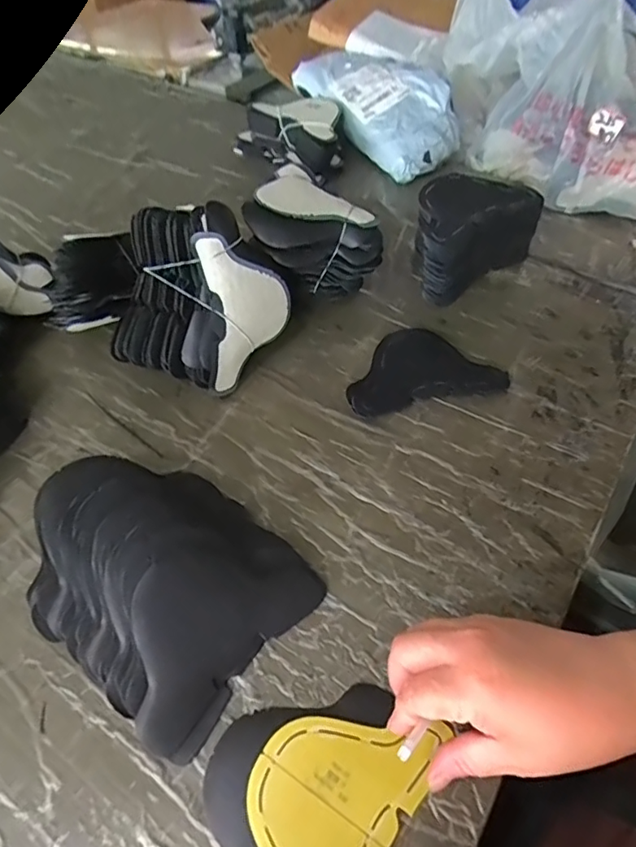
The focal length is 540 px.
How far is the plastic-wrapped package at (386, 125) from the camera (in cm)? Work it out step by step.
Edge pixels: (326, 52), (441, 164)
Physical size ≈ 22.0 cm
Size in the image = sqrt((441 - 326)^2 + (164 - 52)^2) = 161 px
Depth = focal length * physical size / size in the image = 540 * 22.0 / 161 = 73.8 cm
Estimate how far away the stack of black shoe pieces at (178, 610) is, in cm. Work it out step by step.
Edge pixels: (39, 490), (250, 664)
Physical size ≈ 18.7 cm
Size in the image = sqrt((250 - 39)^2 + (664 - 490)^2) = 273 px
Depth = focal length * physical size / size in the image = 540 * 18.7 / 273 = 37.0 cm
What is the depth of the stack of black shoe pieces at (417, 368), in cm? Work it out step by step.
Edge pixels: (348, 405), (508, 374)
Physical size ≈ 15.0 cm
Size in the image = sqrt((508 - 348)^2 + (405 - 374)^2) = 163 px
Depth = focal length * physical size / size in the image = 540 * 15.0 / 163 = 49.7 cm
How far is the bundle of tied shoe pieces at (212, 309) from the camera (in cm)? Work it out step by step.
Edge pixels: (217, 200), (217, 394)
Physical size ≈ 17.7 cm
Size in the image = 394 - 200 = 194 px
Depth = focal length * physical size / size in the image = 540 * 17.7 / 194 = 49.3 cm
